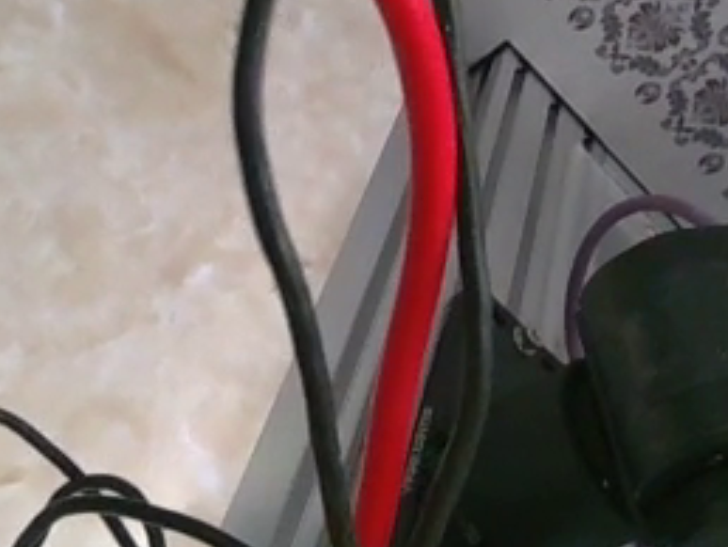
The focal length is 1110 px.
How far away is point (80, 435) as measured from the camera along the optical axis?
0.303m

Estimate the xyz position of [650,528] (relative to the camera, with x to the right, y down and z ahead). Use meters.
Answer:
(0.085, 0.075, 0.332)

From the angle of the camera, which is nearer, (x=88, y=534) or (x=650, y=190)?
(x=88, y=534)

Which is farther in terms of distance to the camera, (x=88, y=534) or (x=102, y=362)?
(x=102, y=362)

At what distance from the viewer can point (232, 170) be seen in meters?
0.405

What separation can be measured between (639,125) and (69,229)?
405 mm

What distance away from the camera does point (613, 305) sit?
1.080ft

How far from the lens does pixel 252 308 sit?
1.239 feet

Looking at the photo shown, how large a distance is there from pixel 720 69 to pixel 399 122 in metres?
0.214

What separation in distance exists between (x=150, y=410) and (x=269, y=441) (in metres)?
0.045

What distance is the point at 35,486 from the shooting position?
28.6cm

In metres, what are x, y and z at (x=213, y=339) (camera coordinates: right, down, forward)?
(-0.049, 0.021, 0.357)

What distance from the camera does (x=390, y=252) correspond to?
457 millimetres

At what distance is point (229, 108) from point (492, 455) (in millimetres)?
163

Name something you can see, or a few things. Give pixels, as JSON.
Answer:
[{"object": "red cable", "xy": [399, 15]}]

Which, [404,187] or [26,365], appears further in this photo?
[404,187]

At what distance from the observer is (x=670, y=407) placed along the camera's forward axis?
308 millimetres

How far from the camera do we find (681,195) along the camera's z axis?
66.9cm
